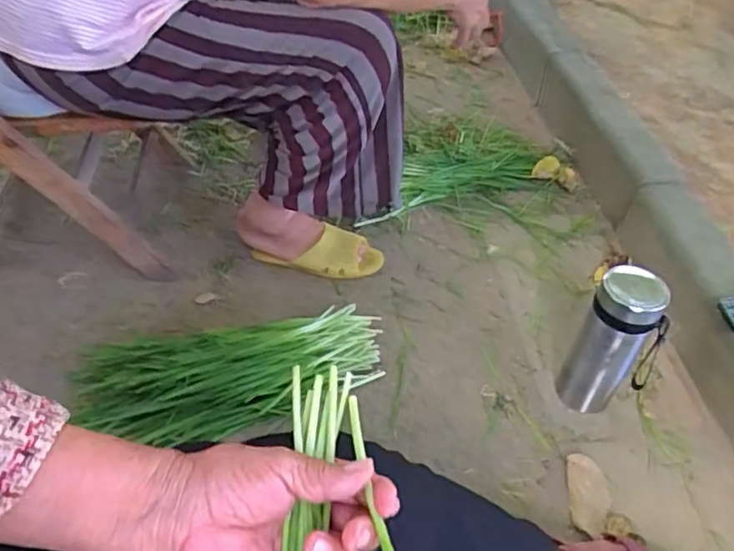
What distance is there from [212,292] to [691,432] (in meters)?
0.783

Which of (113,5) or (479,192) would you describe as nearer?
(113,5)

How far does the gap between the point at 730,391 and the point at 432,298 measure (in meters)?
0.472

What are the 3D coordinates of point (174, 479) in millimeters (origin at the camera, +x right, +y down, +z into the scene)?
(-107, 113, 348)

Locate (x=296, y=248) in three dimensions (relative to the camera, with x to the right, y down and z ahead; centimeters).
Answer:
(-12.2, -4.7, 108.8)

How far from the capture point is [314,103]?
0.846 metres

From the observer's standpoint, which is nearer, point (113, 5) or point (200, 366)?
point (113, 5)

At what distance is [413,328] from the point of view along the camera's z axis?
1.062m

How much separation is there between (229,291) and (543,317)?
1.755ft

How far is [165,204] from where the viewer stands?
123.7 centimetres

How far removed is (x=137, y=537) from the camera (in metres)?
0.340

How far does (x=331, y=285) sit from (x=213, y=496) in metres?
0.770

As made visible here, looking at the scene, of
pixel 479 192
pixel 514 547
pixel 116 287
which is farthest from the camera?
pixel 479 192

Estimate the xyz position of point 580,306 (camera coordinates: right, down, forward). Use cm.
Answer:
(37.3, 5.5, 109.8)

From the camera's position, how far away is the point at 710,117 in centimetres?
143.6

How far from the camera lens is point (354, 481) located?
1.177ft

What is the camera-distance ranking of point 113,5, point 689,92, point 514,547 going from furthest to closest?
point 689,92 → point 113,5 → point 514,547

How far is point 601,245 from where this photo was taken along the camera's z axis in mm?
1215

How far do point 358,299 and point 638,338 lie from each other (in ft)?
1.516

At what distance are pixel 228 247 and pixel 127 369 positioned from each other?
1.005 ft

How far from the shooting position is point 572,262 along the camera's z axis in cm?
118.2

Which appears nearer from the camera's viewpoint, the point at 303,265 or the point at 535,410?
the point at 535,410

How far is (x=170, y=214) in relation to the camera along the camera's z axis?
1.214 metres
